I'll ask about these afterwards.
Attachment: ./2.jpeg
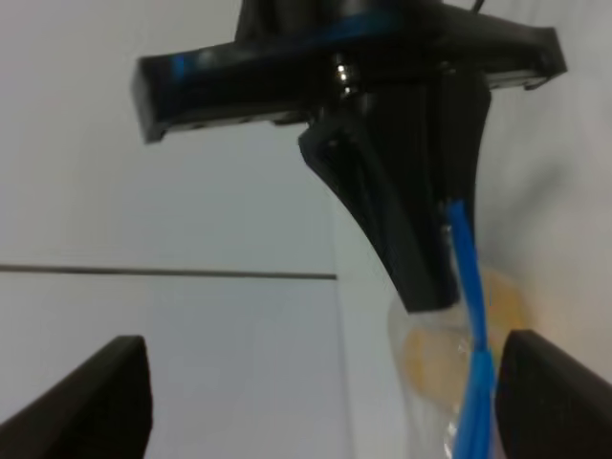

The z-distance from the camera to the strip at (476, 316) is 22.0 centimeters.
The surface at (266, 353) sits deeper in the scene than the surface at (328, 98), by 41.9 centimeters.
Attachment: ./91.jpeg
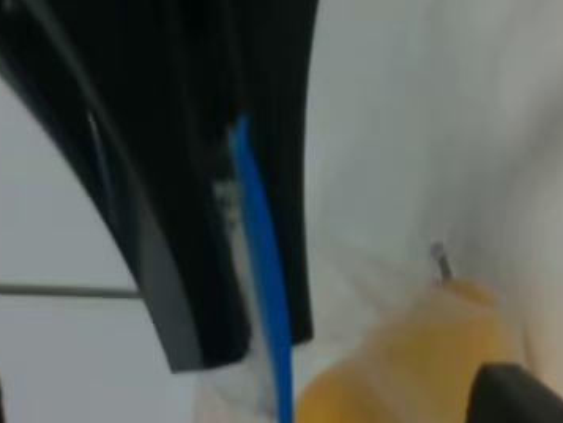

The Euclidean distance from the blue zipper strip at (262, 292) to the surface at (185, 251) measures 1.3 centimeters.
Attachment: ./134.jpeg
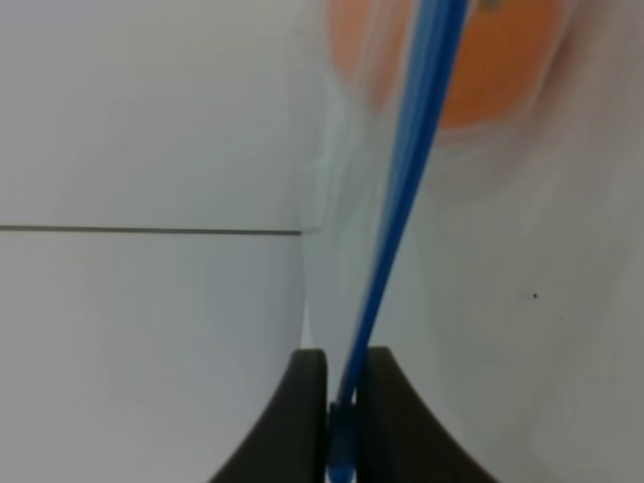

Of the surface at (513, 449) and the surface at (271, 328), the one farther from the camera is the surface at (271, 328).
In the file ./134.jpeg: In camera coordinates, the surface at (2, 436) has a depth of 49.4 centimeters.
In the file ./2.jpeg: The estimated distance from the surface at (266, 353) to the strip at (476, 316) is 41.8 centimeters.
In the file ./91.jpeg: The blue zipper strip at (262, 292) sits 14.1 centimeters from the camera.
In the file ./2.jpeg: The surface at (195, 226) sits 63.0 centimeters from the camera.
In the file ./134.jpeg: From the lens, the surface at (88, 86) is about 43.5 centimeters away.
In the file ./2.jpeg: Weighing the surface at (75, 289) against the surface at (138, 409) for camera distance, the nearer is the surface at (138, 409).
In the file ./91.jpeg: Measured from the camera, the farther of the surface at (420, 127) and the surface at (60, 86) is the surface at (420, 127).
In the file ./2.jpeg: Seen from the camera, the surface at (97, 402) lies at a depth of 9.6 centimeters.
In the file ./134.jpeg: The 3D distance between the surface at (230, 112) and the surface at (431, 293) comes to 26.1 centimeters.
